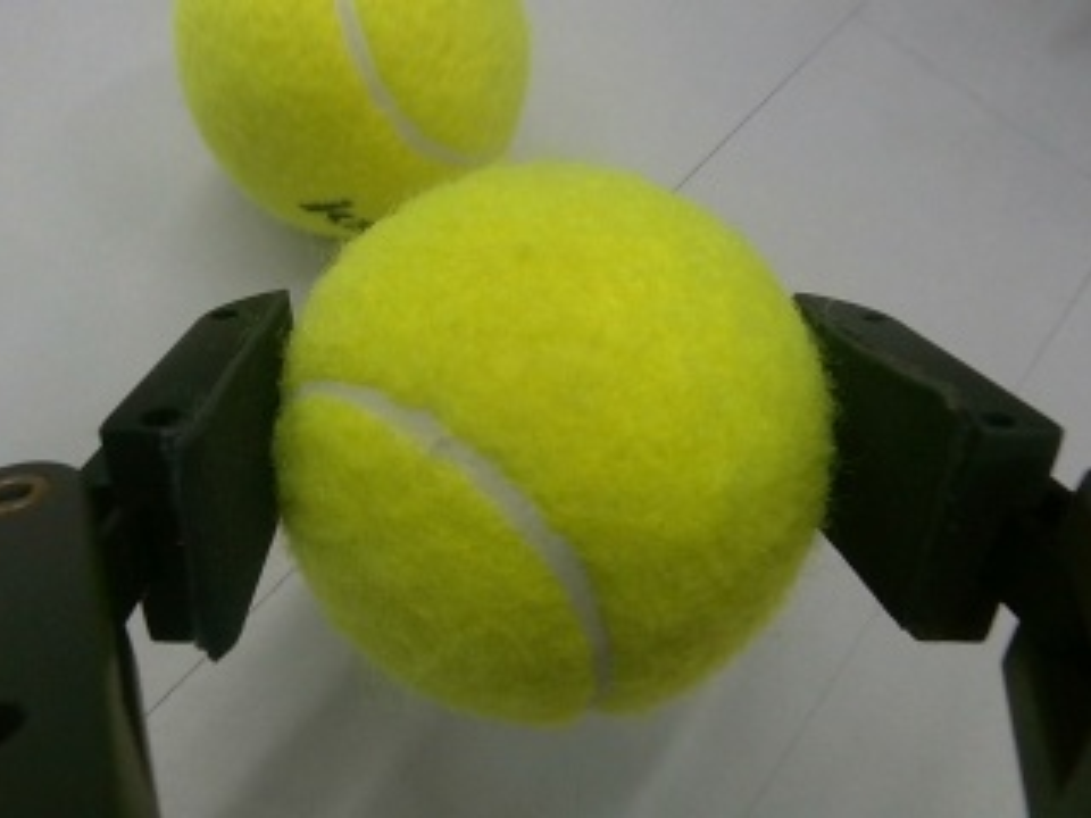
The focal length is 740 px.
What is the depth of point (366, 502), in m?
0.082
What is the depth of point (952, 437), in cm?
7.8
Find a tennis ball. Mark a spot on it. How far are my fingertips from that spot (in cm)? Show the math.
Where the fingertips would meet: pixel (523, 377), depth ≈ 10.8 cm
Tennis ball: pixel (554, 431), depth ≈ 7.5 cm
Ahead = object depth - fingertip depth = 7.5 - 10.8 = -3.3 cm
Right of the fingertips ≈ 0.2 cm
Down from the fingertips ≈ 0.7 cm
Distance = √(ahead² + right² + down²) = √((-3.3)² + 0.2² + 0.7²) = 3.4 cm
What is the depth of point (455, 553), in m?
0.079
